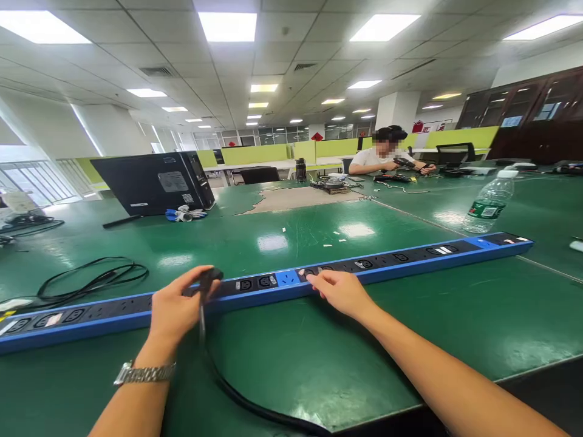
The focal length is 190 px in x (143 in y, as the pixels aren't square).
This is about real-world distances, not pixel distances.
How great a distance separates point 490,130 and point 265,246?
5109 mm

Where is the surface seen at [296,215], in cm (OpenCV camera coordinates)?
(2.0, -1.7, 82.8)

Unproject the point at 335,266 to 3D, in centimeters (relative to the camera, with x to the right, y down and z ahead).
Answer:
(9.3, 13.5, 40.7)

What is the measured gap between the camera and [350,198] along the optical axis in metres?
1.036

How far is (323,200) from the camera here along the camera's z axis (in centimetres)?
101.8

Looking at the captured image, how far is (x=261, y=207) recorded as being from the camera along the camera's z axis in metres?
0.991

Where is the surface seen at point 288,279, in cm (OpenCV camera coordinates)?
(-0.6, 15.9, 37.1)

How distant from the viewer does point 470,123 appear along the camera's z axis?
4696 millimetres

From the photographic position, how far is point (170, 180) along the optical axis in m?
0.906

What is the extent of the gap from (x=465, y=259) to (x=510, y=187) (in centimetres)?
30.4

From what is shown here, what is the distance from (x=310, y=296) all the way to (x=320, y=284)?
0.232 feet

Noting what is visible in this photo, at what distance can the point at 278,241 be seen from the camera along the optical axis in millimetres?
609

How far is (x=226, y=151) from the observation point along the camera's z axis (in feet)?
14.233

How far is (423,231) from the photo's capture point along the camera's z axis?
63.2 centimetres

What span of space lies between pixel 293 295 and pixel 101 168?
1.092 m

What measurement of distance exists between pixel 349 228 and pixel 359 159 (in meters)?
1.460

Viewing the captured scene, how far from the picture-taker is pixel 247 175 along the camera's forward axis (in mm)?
2133
